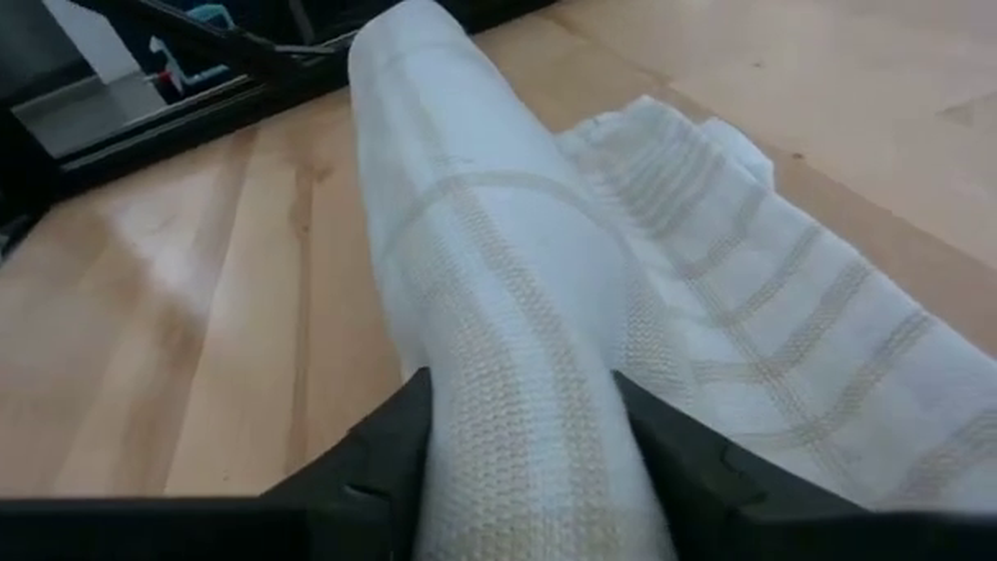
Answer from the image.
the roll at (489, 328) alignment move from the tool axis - left 0.8 cm, then up 1.8 cm
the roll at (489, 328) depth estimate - 9.3 cm
